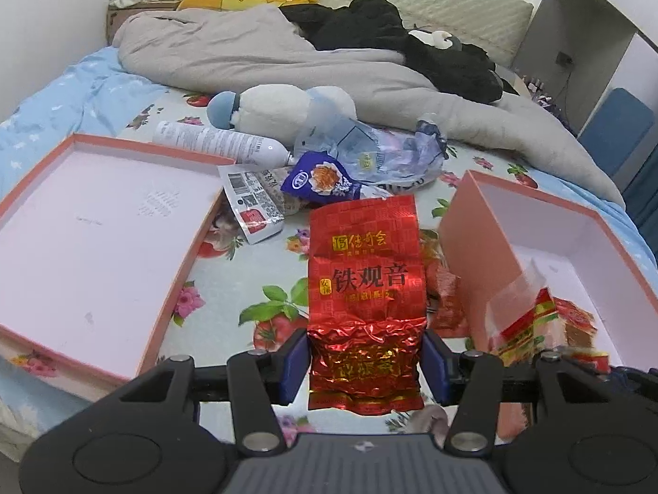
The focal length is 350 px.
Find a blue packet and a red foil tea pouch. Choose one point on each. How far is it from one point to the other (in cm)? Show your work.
Blue packet: pixel (321, 178), depth ≈ 47.2 cm
Red foil tea pouch: pixel (364, 297), depth ≈ 15.7 cm
Difference across the image ≈ 13.7 cm
Depth difference = 47.2 - 15.7 = 31.5 cm
Total distance = √(difference across the image² + depth difference²) = √(13.7² + 31.5²) = 34.4 cm
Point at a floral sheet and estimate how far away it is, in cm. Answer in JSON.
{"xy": [239, 297], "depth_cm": 36.0}
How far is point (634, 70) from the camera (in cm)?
139.3
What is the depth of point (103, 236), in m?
0.343
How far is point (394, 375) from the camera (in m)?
0.143
